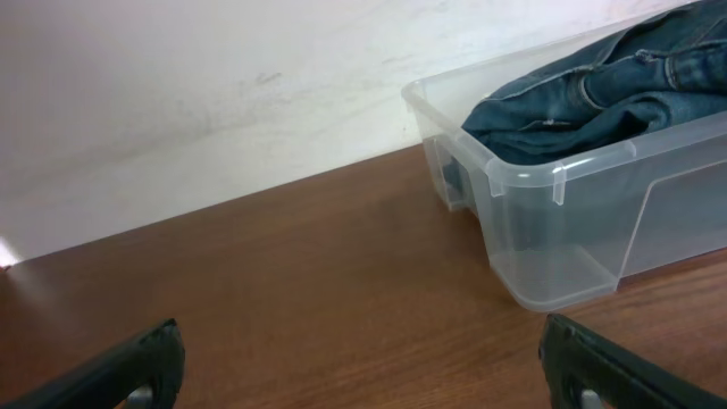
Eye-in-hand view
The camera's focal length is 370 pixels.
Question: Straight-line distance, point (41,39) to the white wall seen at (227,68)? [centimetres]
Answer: I get 23.7 cm.

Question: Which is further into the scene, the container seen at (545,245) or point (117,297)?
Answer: Point (117,297) is further away.

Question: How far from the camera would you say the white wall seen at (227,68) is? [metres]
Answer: The camera is 0.535 m from the white wall seen at (227,68).

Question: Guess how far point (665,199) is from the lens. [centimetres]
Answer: It's about 24.2 cm away.

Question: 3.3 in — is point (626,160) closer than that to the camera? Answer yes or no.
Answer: no

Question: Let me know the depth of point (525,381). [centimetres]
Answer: Estimated at 24.6 cm.

